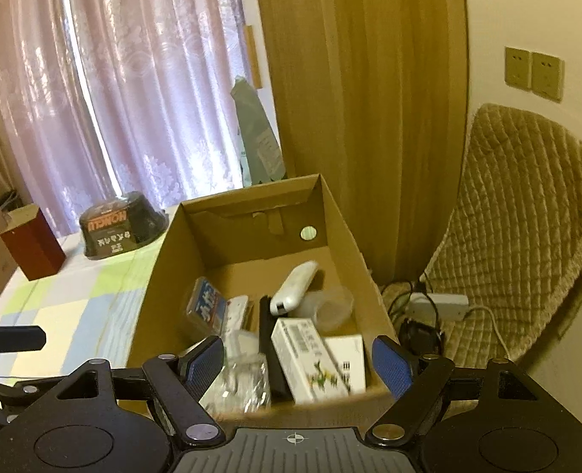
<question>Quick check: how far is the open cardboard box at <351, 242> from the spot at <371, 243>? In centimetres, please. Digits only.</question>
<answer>61.4</answer>
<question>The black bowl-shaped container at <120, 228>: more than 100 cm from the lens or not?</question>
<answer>No</answer>
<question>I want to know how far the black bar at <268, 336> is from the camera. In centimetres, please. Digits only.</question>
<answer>33.6</answer>
